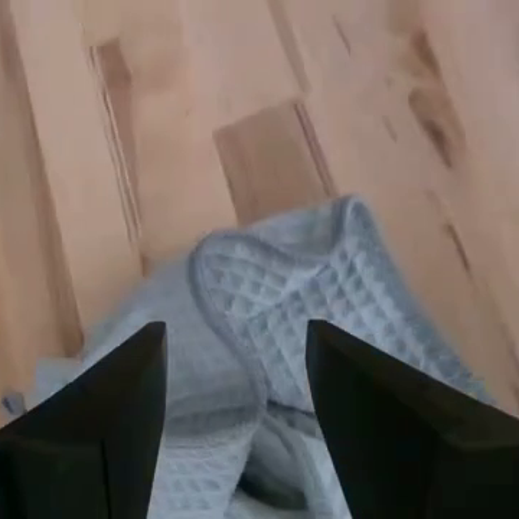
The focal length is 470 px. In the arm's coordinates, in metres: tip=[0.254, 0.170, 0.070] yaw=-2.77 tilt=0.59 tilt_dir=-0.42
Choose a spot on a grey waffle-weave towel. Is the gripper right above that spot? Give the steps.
Grey waffle-weave towel: pixel (277, 274)
Where the gripper would land: (309, 319)
Gap right in the image ≈ -0.009 m
Gap up in the image ≈ 0.018 m
Image right, in the arm's axes = (cos(yaw), sin(yaw)) = (cos(-2.77), sin(-2.77)) = (-0.932, -0.363)
Image up, in the arm's axes = (-sin(yaw), cos(yaw)) = (0.363, -0.932)
Move = gap right × image right + gap up × image up = -0.009 × (-0.932, -0.363) + 0.018 × (0.363, -0.932) = (0.015, -0.014) m
Goal = tip + move = (0.254, 0.170) + (0.015, -0.014) = (0.269, 0.156) m
Distance to move = √(0.015² + (-0.014)²) = 0.021 m
Lined up (within 0.02 m)? 0.021 ≥ 0.02, so no
